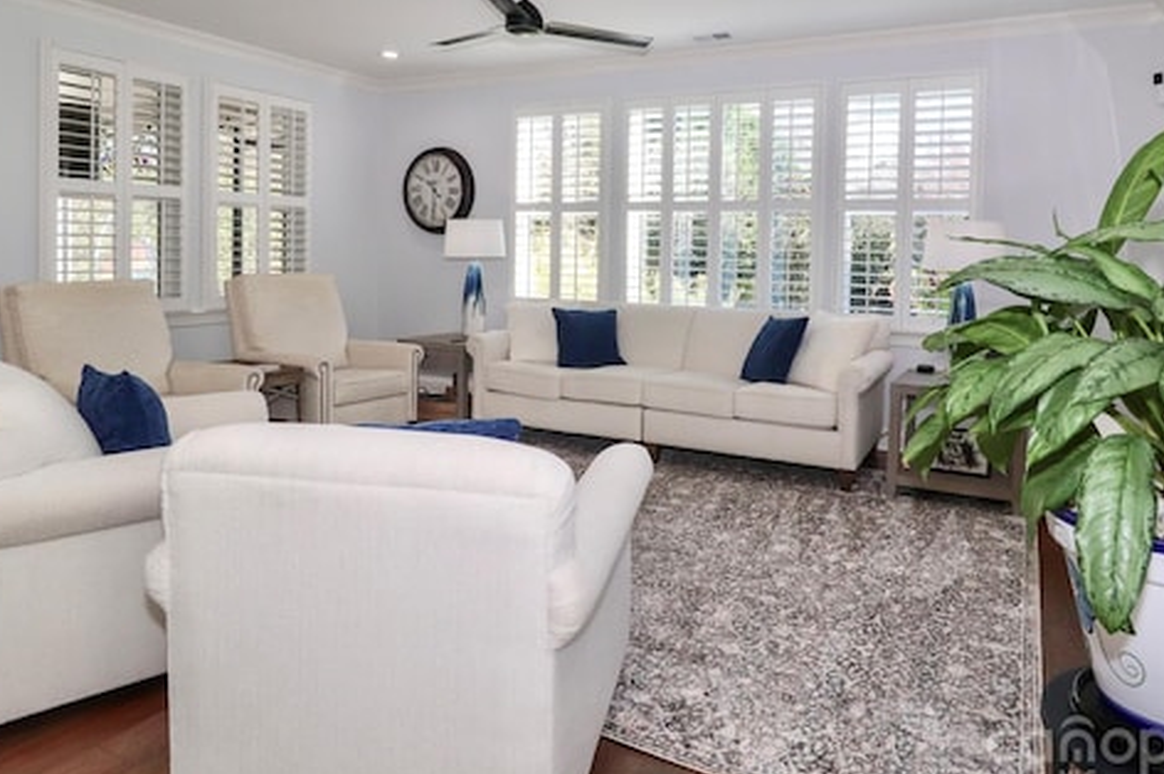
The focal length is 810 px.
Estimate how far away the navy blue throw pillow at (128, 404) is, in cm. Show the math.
Edge pixels: (76, 409), (166, 409)
Actual size ~ 25.5 cm
Apparent size = 166 - 76 = 90 px
Distance = focal length * actual size / apparent size = 810 * 25.5 / 90 = 229.5 cm
